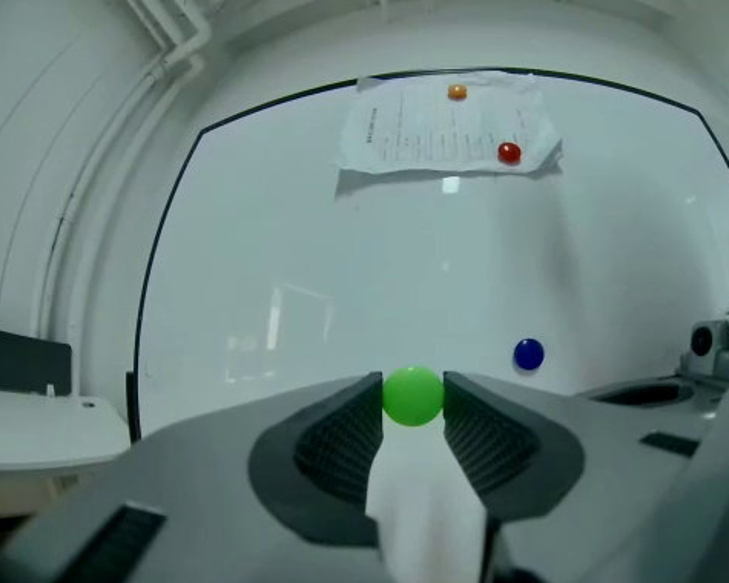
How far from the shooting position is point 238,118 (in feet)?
1.32

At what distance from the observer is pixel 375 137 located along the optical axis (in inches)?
10.68

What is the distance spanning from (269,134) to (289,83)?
16.1 cm

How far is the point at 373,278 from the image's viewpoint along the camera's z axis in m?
0.24

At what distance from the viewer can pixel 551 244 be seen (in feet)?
0.61

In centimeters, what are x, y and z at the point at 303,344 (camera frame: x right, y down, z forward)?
(-6.8, 5.9, 26.0)

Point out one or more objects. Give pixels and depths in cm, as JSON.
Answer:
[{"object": "red magnet", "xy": [510, 152], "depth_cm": 20.5}, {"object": "orange magnet", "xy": [458, 92], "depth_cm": 24.3}, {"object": "round green magnet", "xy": [412, 395], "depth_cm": 11.2}, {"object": "blue magnet", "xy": [530, 356], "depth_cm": 17.5}, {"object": "whiteboard", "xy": [379, 264], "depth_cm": 24.5}]

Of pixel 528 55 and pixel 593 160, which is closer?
pixel 593 160

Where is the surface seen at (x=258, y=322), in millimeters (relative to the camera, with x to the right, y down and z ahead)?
(-130, 40, 284)

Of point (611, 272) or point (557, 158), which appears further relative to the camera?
point (557, 158)

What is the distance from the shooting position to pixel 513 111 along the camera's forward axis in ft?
0.71

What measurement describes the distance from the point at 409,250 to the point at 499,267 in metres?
0.10

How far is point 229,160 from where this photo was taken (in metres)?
0.37

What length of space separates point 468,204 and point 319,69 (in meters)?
0.45

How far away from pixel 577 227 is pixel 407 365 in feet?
0.77

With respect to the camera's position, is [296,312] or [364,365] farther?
[296,312]

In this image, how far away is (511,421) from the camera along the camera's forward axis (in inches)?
2.40

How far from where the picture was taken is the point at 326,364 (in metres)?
0.25
